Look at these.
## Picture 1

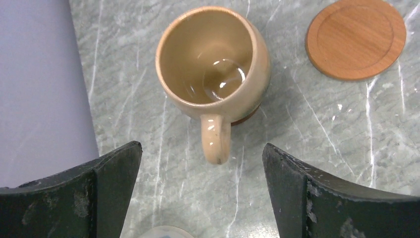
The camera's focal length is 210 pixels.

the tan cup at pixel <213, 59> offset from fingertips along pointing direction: 5.2 inches
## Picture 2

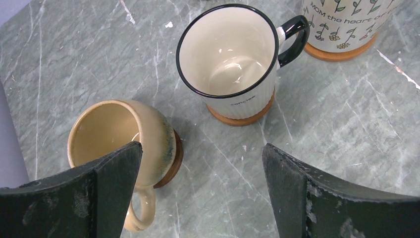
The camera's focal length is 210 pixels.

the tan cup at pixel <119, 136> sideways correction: 4.2 inches left
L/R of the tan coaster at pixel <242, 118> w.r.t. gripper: right
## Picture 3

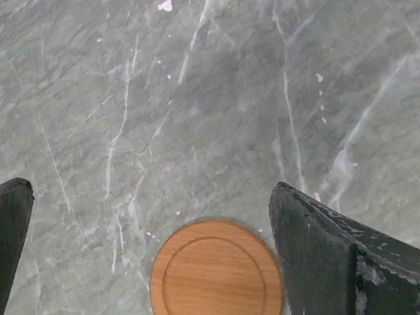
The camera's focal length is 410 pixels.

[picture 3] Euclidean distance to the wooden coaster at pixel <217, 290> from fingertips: 6.1 inches
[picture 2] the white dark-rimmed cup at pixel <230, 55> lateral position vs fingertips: 1.1 inches right
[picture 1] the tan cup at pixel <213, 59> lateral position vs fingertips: 0.4 inches right
